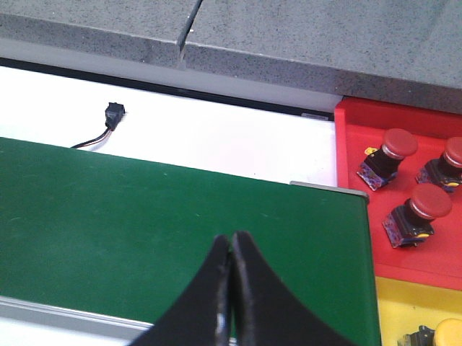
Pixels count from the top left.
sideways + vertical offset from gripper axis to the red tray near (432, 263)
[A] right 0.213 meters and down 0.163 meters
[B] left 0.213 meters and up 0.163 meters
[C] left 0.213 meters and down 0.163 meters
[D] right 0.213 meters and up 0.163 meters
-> [A]
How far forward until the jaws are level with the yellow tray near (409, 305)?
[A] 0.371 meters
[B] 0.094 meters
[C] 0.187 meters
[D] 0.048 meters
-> [C]
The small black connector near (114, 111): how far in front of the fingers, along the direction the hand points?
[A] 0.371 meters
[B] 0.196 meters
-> [A]
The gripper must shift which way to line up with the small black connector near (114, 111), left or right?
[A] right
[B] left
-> [B]
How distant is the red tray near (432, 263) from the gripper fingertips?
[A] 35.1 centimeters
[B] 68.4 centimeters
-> [A]
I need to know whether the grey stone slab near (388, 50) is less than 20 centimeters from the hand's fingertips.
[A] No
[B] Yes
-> [A]
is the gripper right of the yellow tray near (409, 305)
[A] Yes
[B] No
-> [B]
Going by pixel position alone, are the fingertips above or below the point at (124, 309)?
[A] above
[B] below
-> [A]
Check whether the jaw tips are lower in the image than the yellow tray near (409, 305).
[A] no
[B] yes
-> [A]
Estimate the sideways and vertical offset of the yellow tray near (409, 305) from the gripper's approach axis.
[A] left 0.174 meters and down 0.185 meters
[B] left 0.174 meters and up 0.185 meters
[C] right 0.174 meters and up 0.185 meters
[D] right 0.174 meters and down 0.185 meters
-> [D]
